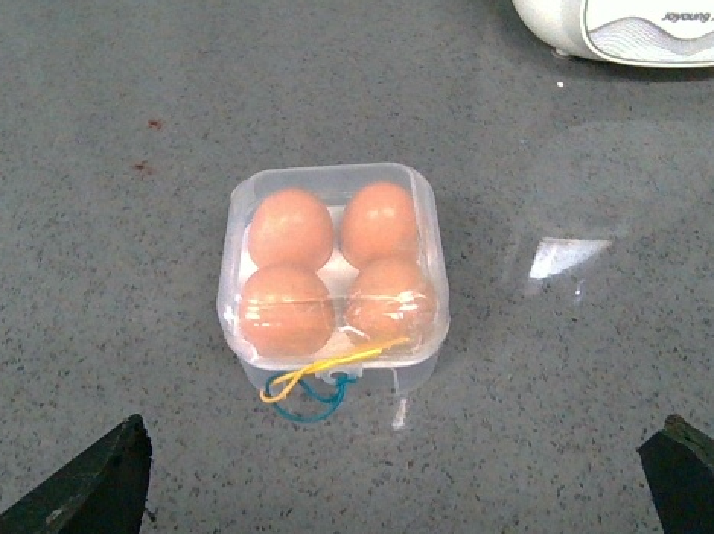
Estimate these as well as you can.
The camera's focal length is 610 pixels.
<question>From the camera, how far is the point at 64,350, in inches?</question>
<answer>about 12.0 in</answer>
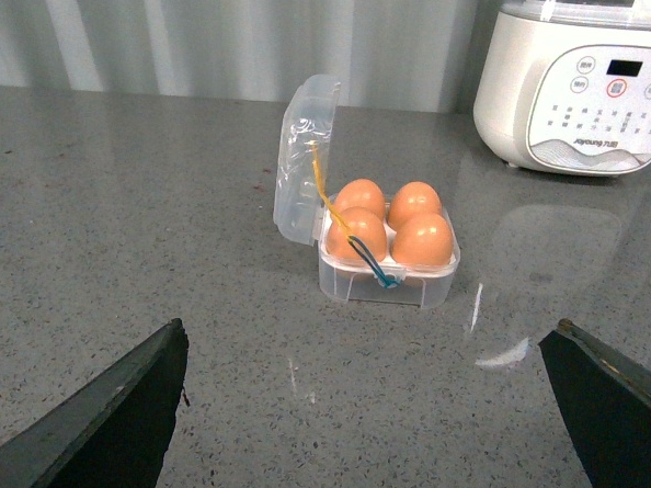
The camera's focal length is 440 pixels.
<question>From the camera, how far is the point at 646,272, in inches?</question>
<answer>about 14.4 in</answer>
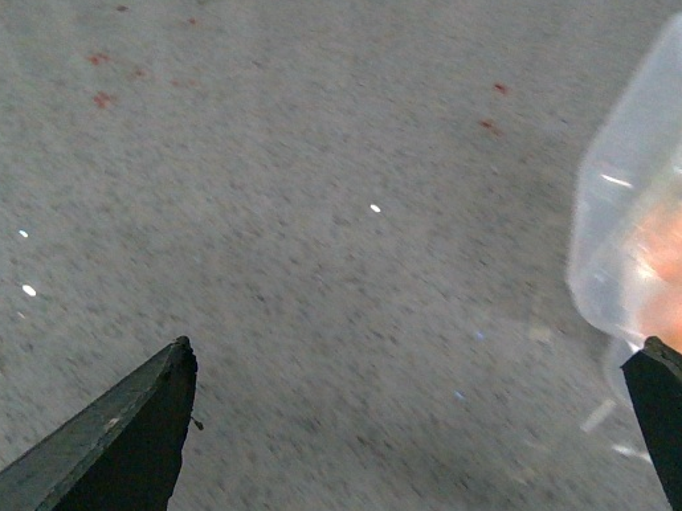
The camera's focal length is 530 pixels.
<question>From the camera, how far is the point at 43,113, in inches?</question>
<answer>about 13.9 in</answer>
